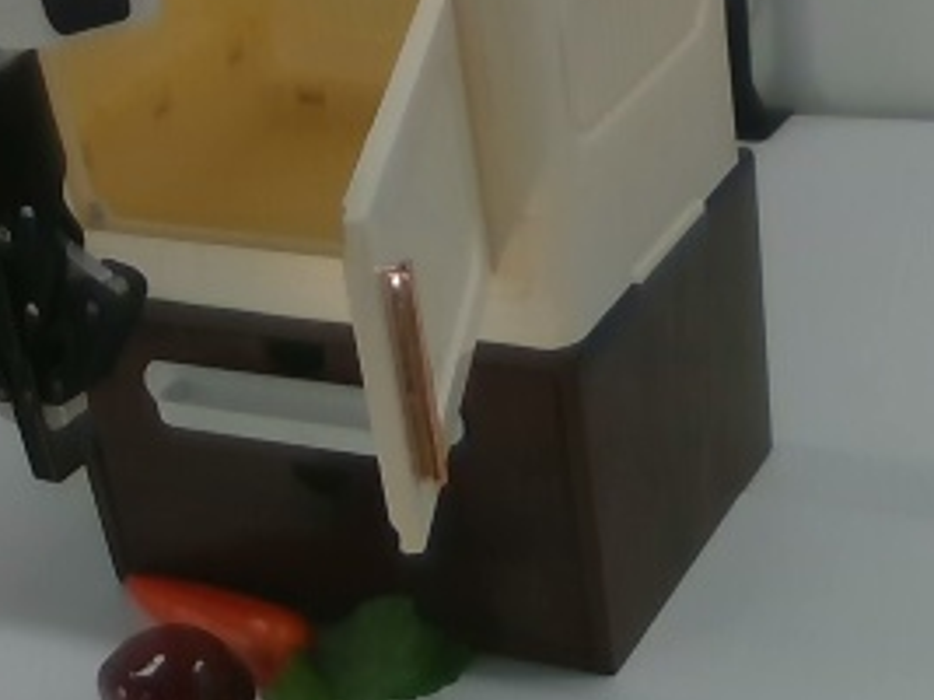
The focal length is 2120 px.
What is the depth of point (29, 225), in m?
0.82
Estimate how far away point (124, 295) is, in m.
0.83
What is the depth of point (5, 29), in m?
0.78
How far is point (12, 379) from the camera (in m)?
0.87
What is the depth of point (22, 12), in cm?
77.9
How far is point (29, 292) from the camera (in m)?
0.84
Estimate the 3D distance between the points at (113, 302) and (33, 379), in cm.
6.0
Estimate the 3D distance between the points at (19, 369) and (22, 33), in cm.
14.4
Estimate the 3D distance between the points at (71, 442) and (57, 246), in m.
0.10
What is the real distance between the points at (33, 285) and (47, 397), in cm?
5.3
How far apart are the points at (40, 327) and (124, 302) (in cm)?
4.9
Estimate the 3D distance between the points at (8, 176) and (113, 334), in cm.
7.7
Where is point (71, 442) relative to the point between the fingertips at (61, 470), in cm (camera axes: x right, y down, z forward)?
0.8, -1.1, -1.7
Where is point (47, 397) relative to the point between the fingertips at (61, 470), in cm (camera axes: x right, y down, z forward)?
0.1, -2.9, -3.4
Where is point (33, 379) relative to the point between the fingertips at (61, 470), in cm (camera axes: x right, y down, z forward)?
-0.3, -3.5, -4.0
